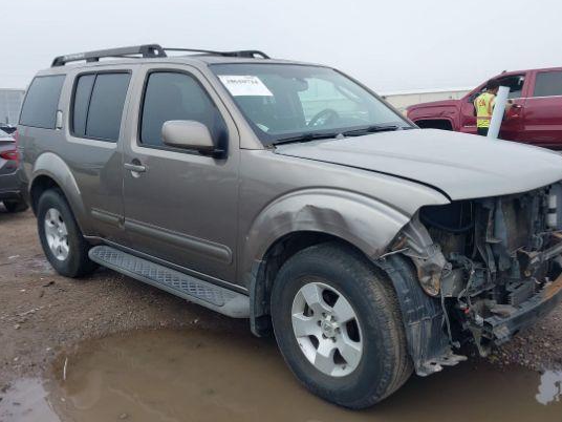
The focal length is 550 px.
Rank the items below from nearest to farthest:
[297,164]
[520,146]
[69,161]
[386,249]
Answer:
1. [386,249]
2. [297,164]
3. [520,146]
4. [69,161]

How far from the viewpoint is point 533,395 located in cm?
306

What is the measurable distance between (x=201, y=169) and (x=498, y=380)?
7.10ft

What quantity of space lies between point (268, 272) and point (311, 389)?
0.69 m

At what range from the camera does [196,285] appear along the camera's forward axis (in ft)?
11.8

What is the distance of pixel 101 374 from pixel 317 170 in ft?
6.06

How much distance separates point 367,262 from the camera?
268 centimetres

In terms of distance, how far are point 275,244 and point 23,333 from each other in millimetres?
2107

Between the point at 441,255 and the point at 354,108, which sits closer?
the point at 441,255

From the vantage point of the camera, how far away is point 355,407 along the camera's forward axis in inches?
111

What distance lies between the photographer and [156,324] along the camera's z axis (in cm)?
407

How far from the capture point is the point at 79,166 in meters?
4.51

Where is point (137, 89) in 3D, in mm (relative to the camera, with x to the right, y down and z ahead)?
(-1047, -886, 4026)

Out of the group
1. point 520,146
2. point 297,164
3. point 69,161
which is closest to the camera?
point 297,164

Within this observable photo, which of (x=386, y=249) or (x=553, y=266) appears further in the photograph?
(x=553, y=266)

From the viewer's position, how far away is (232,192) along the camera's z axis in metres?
3.26

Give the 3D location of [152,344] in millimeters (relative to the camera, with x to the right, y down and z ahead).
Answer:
(-872, 907, 3760)

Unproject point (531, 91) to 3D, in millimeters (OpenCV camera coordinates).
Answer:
(4458, -2122, 9767)

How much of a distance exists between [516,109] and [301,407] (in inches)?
333

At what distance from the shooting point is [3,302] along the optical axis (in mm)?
4508

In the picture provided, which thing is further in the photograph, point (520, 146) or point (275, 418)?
point (520, 146)

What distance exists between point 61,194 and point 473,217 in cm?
365

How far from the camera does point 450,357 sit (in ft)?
8.67
